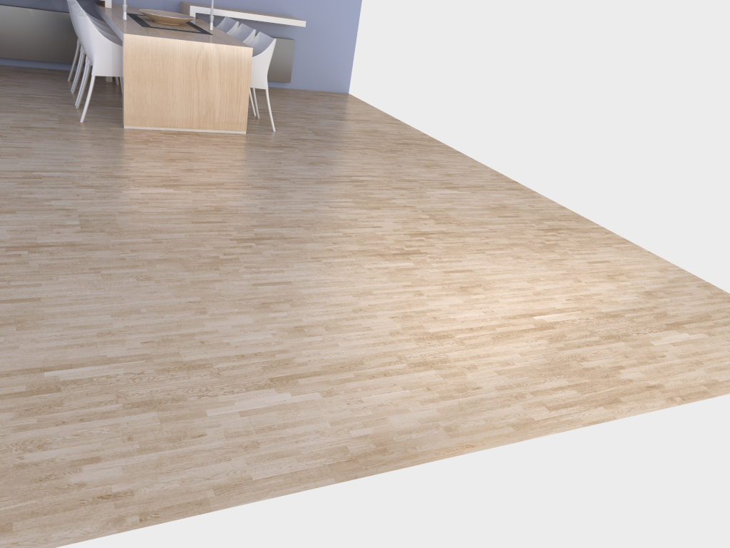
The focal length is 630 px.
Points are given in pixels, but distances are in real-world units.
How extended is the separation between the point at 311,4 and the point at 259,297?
577cm

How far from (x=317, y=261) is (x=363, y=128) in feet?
11.5

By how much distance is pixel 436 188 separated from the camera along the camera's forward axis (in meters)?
4.92

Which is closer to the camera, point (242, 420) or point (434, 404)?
point (242, 420)

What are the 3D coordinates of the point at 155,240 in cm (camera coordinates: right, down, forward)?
(-107, -17, 324)

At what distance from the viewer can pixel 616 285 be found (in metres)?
3.68

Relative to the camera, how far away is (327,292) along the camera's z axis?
301cm

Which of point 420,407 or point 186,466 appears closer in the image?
point 186,466

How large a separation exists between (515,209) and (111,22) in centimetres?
374

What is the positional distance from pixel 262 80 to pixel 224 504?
4.46 m

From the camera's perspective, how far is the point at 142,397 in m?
2.10

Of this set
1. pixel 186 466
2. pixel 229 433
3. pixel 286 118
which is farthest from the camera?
pixel 286 118

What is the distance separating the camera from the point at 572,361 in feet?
9.13

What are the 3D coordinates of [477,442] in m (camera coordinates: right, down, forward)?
(0.39, 0.58, 2.17)

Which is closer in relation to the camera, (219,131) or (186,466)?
(186,466)

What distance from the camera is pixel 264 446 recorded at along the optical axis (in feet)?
6.51

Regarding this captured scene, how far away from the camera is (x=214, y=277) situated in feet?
9.72

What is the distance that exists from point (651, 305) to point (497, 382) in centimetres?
145

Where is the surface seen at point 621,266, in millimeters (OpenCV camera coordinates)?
(1618, -47, 3980)

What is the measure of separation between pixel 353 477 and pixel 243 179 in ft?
9.38

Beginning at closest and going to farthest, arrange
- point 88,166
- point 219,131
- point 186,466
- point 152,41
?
point 186,466 → point 88,166 → point 152,41 → point 219,131

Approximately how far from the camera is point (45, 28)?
6439mm

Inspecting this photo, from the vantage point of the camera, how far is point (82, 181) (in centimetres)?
383
